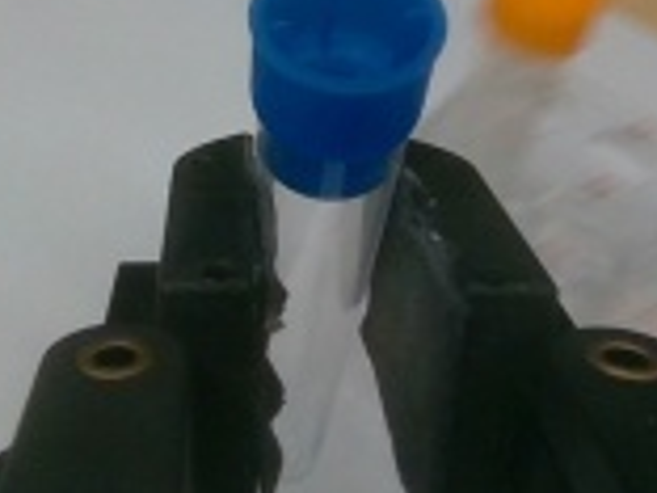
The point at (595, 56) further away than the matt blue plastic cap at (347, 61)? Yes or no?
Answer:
Yes
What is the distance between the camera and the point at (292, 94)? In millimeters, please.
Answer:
66mm
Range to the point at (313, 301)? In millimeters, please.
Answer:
94mm
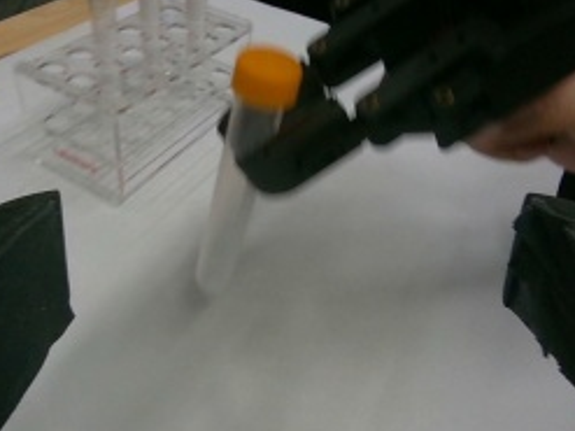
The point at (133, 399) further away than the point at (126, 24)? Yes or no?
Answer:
No
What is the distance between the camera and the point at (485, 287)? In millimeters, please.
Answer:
318mm
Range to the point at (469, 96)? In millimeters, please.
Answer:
153mm
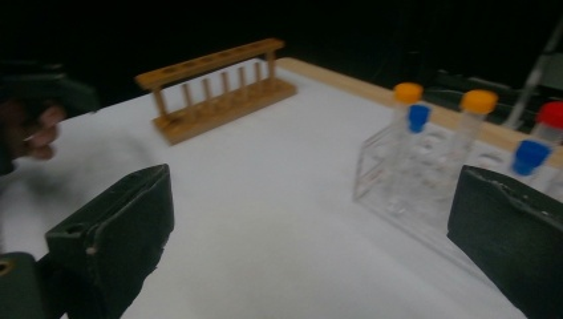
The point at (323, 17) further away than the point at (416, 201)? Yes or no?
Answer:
Yes
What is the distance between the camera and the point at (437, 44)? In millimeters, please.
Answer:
1620mm
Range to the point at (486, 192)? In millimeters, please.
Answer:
75mm
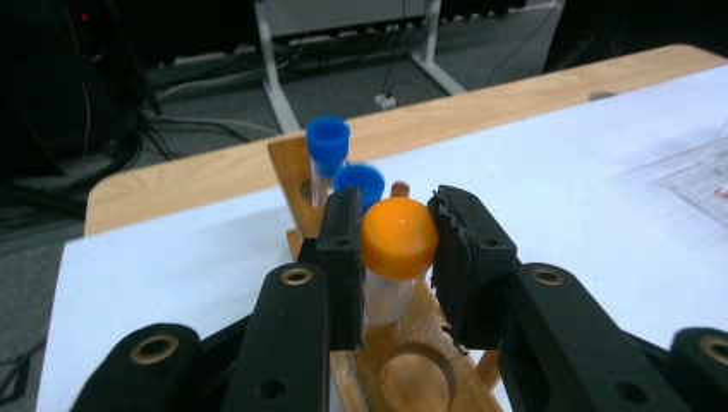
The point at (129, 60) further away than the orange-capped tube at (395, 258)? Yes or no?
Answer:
Yes
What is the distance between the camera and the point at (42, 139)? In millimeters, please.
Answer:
1070mm
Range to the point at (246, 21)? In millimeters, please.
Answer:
1852mm
